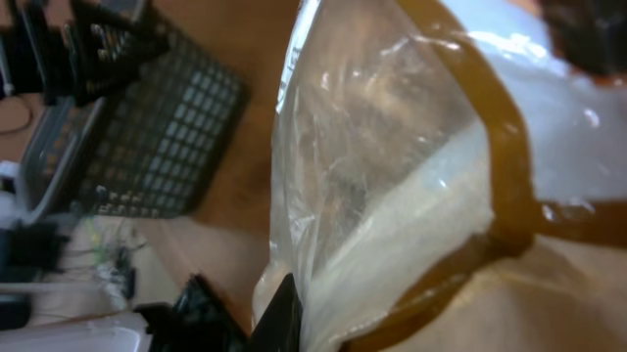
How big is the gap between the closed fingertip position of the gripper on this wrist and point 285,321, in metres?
0.030

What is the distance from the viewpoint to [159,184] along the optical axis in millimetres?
626

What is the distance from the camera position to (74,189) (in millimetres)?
519

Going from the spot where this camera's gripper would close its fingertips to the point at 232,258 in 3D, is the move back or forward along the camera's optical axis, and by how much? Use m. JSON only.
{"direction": "forward", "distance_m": 0.514}

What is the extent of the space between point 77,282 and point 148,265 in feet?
4.321

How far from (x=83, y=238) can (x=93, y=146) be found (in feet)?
12.355

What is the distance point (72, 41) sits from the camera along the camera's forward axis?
0.343 m

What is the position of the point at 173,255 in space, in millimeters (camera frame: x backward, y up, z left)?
(-725, -186, 314)

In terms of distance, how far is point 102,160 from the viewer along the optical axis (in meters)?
0.538

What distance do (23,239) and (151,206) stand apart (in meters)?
3.770

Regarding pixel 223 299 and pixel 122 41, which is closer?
pixel 122 41

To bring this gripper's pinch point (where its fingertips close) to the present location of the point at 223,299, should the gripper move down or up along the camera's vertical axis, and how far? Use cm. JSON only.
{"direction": "down", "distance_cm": 19.9}

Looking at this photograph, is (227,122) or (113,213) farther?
(227,122)

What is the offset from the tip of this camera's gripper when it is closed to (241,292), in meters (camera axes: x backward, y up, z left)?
(-0.476, -0.179, 0.125)

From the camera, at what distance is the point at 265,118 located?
0.672 m

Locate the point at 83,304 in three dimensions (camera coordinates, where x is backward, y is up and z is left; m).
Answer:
(-3.068, -1.271, 2.214)

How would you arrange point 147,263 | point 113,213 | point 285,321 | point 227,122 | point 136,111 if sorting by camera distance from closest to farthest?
1. point 285,321
2. point 136,111
3. point 113,213
4. point 227,122
5. point 147,263

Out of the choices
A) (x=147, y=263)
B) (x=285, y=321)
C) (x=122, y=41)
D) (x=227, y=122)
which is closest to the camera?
(x=285, y=321)

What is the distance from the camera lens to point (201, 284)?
0.630 meters

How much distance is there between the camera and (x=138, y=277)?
261.1cm

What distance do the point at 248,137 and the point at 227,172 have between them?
90 mm

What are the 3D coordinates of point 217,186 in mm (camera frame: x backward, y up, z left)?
(-703, -26, 205)

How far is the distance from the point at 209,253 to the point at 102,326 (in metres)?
0.261

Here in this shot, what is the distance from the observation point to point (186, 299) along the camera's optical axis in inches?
24.87

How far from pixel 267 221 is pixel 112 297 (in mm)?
2927

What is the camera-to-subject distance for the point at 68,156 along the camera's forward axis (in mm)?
489

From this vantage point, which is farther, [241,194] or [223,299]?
[241,194]
